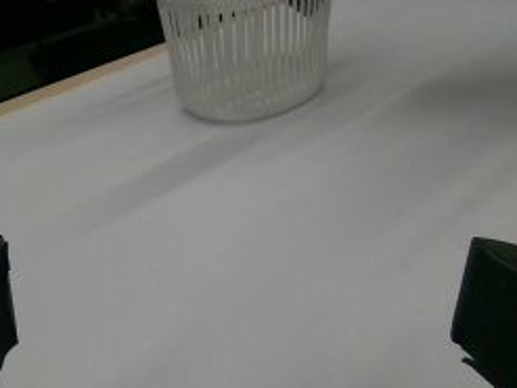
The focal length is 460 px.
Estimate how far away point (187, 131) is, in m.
0.354
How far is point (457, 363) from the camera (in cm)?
17.4
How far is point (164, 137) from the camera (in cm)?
35.0
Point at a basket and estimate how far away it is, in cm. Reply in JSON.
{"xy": [250, 55], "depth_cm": 31.3}
